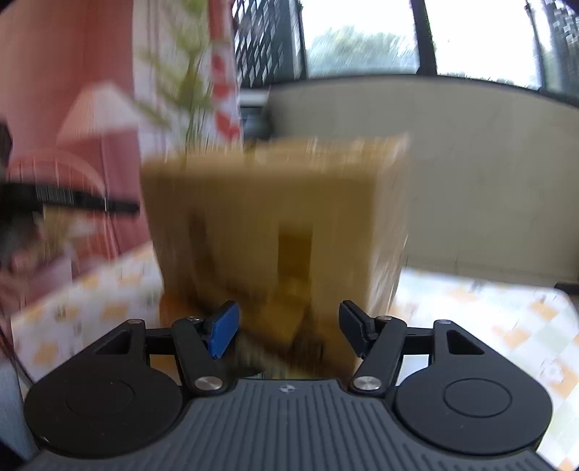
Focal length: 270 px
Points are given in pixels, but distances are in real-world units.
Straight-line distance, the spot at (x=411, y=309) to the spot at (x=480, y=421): thirteen inches.
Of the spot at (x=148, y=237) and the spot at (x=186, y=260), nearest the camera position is the spot at (x=186, y=260).
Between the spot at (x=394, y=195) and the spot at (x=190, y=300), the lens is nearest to the spot at (x=394, y=195).
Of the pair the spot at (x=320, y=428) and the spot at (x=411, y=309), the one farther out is the spot at (x=411, y=309).
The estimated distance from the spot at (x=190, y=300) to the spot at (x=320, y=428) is thirteen inches.
